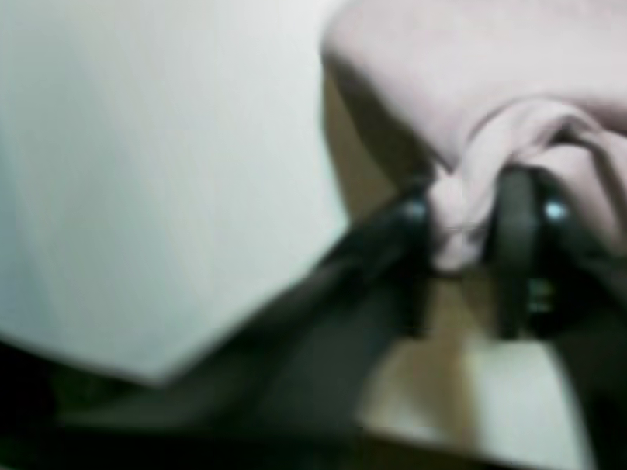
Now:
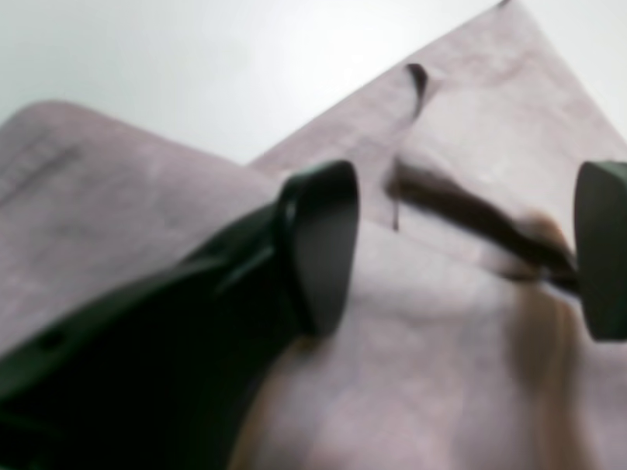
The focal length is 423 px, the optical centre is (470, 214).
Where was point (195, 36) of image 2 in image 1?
out of view
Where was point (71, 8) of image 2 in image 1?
out of view
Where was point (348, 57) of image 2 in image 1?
out of view
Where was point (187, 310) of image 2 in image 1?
on the gripper
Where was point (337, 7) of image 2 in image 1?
out of view
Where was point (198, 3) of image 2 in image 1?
out of view
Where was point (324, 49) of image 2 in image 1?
out of view
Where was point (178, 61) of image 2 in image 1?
out of view
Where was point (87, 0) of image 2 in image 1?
out of view
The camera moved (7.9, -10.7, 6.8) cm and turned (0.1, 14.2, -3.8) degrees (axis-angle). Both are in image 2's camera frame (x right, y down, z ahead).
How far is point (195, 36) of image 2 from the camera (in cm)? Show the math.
Same point in image 1: out of view, so can't triangulate
Depth ~ 13.3 cm
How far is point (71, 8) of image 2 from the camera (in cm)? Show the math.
Same point in image 1: out of view, so can't triangulate
Depth ~ 12.3 cm
